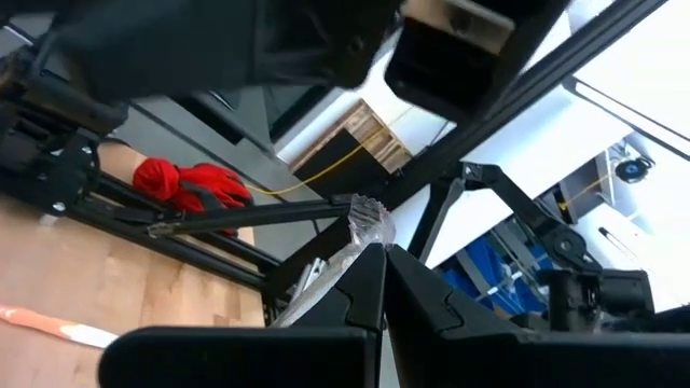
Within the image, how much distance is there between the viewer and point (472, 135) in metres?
0.462

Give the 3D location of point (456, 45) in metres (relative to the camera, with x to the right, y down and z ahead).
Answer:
(0.036, -0.051, 0.117)

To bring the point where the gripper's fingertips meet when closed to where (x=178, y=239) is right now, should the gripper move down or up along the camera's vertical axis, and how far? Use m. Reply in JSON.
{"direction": "down", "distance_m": 0.037}

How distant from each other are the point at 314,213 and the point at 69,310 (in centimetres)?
27.9

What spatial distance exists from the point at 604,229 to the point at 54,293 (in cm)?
522.8

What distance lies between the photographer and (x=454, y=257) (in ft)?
12.223

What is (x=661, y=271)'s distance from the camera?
144.80 inches

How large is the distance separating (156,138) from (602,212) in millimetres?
4902

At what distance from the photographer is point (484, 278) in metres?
3.609

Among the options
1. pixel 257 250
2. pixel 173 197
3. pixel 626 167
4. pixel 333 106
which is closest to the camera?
pixel 173 197

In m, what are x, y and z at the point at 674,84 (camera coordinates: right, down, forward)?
(2.097, -0.727, 2.224)

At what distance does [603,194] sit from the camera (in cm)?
435.4

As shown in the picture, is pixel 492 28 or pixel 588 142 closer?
pixel 492 28

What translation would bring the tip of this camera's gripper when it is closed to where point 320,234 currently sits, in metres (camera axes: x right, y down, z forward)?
(-0.052, 0.037, 0.426)

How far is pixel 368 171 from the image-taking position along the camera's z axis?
3789 millimetres

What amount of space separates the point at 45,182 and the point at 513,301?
3.890m

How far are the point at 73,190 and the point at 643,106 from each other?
3079mm

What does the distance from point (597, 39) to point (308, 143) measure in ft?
10.764

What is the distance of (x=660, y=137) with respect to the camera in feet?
7.352

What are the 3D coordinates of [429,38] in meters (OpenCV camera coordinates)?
(0.028, -0.055, 0.121)

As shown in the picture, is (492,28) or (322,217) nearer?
(492,28)

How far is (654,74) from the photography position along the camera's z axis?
2.332 meters

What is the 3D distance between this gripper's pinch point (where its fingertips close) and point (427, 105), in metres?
0.057

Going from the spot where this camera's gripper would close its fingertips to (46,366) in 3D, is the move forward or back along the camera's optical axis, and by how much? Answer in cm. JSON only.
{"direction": "forward", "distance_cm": 17.3}

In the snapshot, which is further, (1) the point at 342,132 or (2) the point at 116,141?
(1) the point at 342,132

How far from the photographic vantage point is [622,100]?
8.031 feet

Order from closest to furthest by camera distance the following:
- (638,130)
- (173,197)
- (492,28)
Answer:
(492,28) < (173,197) < (638,130)
